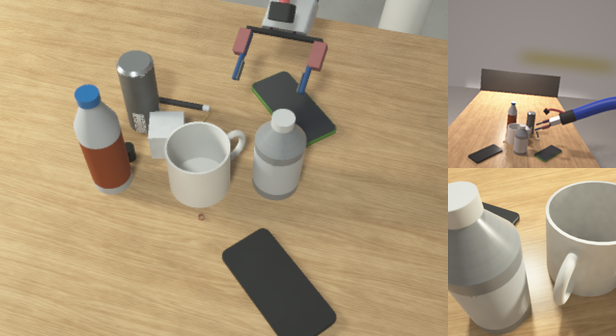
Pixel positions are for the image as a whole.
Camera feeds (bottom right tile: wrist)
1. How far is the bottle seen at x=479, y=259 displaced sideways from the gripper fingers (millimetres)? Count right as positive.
-34
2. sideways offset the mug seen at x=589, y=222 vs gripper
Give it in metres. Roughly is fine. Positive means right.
0.08
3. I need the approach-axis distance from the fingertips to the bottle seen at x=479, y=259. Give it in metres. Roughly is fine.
0.04
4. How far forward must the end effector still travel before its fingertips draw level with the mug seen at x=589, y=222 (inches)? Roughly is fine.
7
